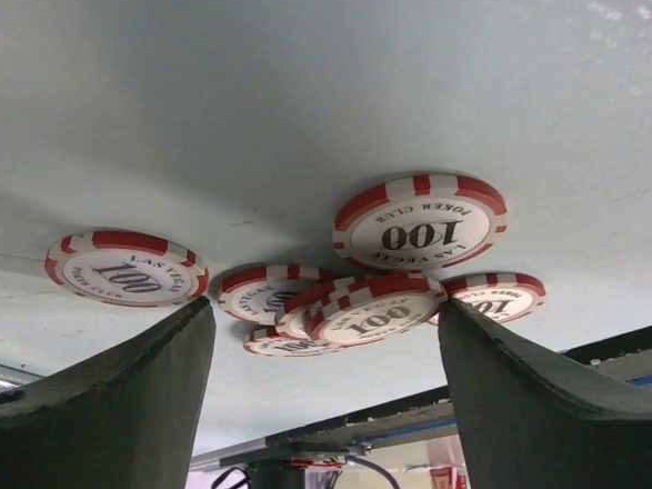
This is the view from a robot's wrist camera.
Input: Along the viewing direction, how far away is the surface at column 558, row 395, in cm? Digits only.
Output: 7.5
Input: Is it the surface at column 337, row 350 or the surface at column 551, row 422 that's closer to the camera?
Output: surface at column 551, row 422
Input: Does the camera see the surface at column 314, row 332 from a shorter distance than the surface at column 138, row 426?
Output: No.
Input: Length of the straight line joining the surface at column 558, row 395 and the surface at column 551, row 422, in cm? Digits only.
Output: 0.4
